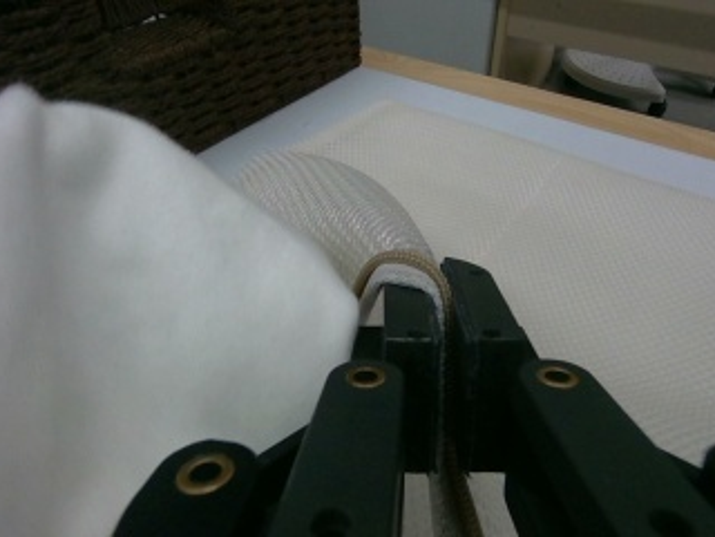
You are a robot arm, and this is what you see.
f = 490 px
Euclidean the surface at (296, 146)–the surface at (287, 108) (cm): 6.2
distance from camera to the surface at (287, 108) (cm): 38.6
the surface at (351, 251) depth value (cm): 14.0
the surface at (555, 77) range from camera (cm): 171.1
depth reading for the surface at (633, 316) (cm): 21.2
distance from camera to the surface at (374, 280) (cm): 11.5
